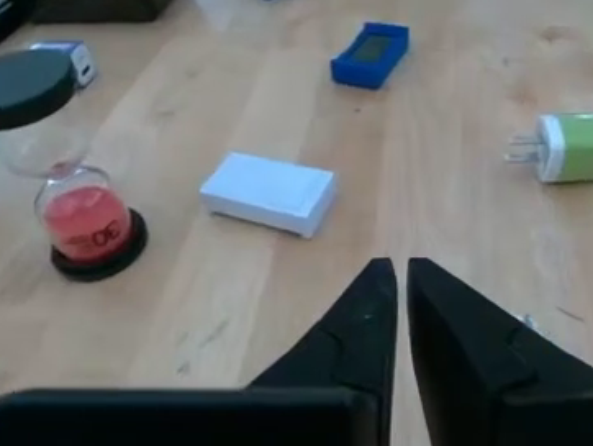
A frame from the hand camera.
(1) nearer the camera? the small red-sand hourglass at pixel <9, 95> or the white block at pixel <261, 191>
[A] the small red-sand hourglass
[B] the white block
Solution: [A] the small red-sand hourglass
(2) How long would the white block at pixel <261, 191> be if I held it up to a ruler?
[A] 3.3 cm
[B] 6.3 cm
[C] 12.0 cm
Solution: [B] 6.3 cm
